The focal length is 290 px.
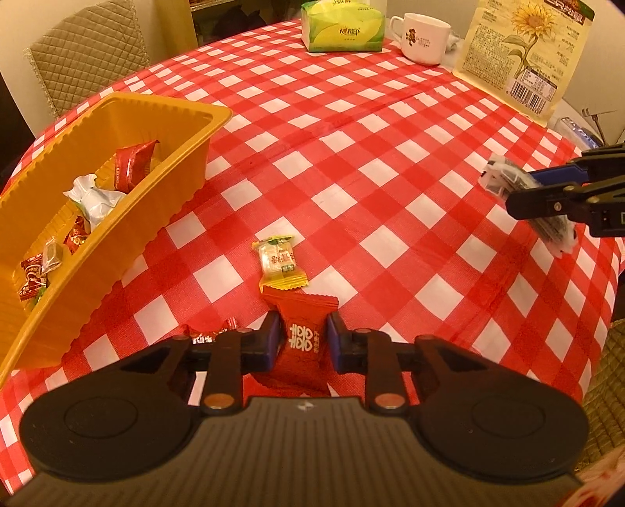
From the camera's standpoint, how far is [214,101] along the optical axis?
331 millimetres

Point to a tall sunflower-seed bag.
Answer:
(524,58)

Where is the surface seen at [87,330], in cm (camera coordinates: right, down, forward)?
(-17.4, 6.1, 17.2)

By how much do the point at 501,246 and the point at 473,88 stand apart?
327 millimetres

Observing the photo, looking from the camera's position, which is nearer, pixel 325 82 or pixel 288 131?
pixel 288 131

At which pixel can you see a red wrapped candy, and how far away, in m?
[301,343], 0.148 m

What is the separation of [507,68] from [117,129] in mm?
571

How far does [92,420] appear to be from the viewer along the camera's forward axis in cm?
4.3

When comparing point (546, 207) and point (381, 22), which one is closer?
point (546, 207)

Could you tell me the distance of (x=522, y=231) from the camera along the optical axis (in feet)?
0.721

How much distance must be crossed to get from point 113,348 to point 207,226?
12.1 centimetres

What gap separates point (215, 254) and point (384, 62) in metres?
0.415

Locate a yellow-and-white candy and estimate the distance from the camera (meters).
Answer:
[278,262], 0.195 meters

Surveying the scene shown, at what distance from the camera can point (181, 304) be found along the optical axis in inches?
7.44

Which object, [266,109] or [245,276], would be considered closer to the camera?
[245,276]

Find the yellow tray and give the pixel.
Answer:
[172,172]

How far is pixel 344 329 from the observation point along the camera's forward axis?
123mm

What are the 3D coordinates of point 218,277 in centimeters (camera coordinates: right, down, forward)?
(-6.7, 1.7, 20.1)

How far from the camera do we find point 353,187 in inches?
9.62

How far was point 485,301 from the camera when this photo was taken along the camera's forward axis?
0.187m

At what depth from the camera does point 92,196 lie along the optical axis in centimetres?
21.2
